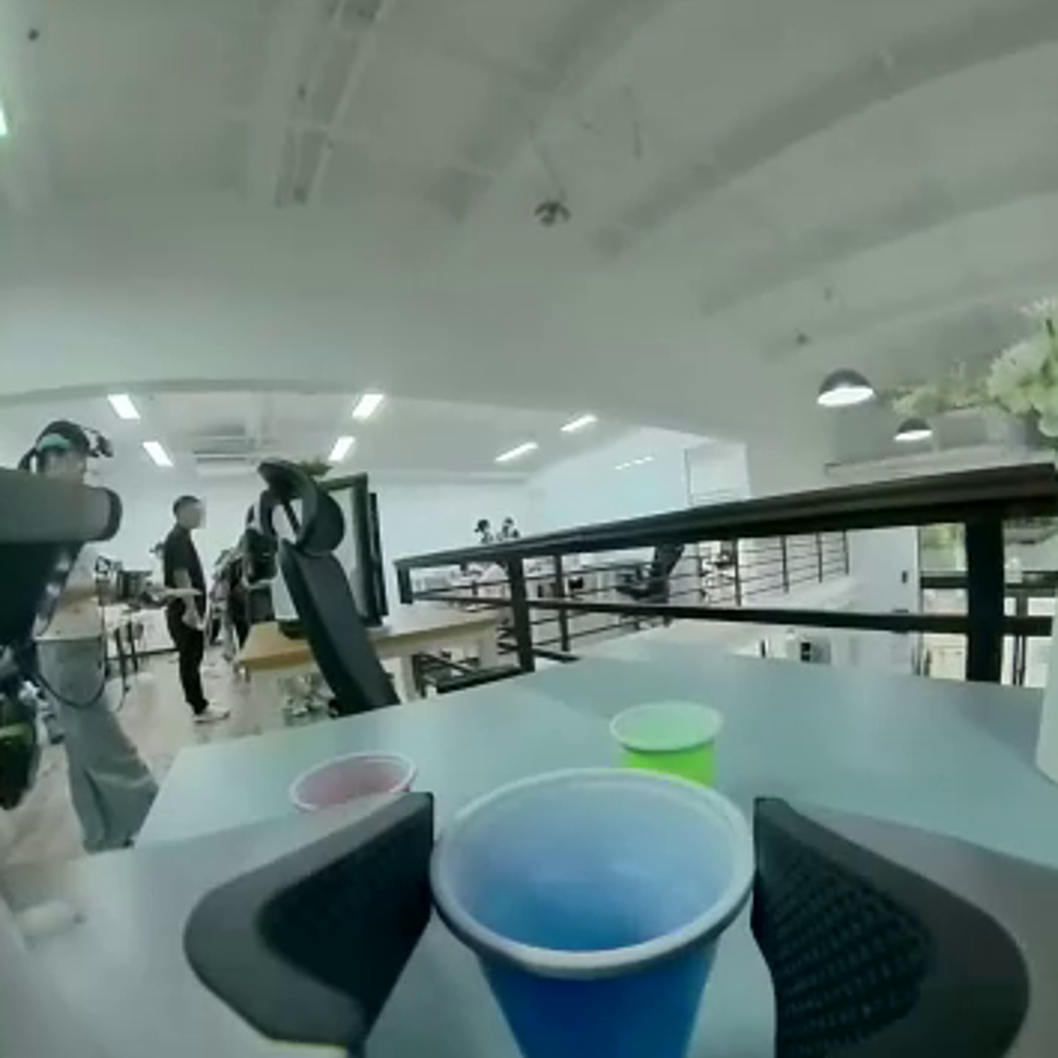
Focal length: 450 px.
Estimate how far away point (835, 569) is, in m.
6.444
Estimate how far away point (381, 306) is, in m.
2.621
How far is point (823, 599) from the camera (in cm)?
594.9
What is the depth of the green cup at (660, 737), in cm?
28.6
